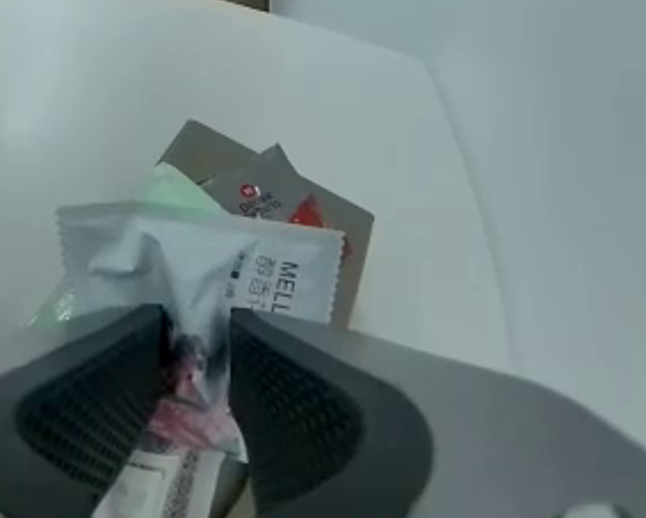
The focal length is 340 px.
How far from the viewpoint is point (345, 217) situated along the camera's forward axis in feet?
0.625

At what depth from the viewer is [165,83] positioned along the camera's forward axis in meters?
0.241

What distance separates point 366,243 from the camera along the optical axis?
0.193m

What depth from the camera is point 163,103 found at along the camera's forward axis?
235 millimetres

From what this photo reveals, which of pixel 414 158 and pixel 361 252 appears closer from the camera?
pixel 361 252

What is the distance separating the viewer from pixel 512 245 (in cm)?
33.3

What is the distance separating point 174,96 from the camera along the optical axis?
0.242 m

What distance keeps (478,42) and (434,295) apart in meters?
0.286

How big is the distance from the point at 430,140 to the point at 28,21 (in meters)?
0.433

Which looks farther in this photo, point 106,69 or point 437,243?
point 437,243

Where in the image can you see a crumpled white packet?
[220,268]

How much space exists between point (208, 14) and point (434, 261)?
1.085 feet

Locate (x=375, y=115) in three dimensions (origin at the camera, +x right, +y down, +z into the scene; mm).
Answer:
(59, -142, 341)

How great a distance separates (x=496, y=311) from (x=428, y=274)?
0.263ft

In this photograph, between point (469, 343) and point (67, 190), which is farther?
point (469, 343)

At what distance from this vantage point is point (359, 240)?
19.1cm

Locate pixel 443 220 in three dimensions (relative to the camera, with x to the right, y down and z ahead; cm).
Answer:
(11.2, -3.2, 33.1)

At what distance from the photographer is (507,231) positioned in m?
0.337

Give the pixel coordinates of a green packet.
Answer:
(160, 195)

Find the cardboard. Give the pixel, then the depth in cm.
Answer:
(357,256), 18.7 cm
